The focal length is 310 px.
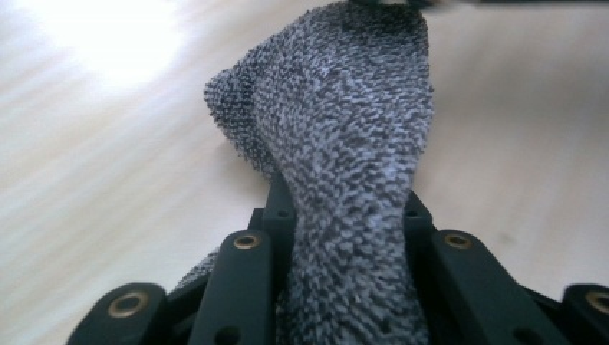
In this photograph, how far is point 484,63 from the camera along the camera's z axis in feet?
0.65

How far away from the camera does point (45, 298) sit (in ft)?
0.38

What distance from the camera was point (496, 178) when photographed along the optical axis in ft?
0.52

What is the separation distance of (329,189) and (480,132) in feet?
0.46

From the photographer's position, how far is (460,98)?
0.18 meters

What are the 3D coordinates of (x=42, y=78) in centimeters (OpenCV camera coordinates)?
(-13.6, -4.9, 16.0)

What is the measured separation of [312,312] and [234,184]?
0.09 m

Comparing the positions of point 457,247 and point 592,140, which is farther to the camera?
point 592,140

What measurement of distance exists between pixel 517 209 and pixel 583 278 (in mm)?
38

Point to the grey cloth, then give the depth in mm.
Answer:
(345, 144), 73 mm

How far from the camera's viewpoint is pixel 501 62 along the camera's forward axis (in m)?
0.20

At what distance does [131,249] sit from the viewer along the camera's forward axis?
0.13 meters

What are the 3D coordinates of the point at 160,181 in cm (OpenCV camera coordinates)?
(-6.6, 0.4, 14.1)

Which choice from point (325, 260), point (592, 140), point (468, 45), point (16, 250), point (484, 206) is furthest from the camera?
point (468, 45)

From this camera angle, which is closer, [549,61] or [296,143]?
[296,143]

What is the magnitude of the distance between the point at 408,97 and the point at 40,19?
21.6cm

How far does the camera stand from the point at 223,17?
0.19 m

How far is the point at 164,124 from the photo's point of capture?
15.4 centimetres
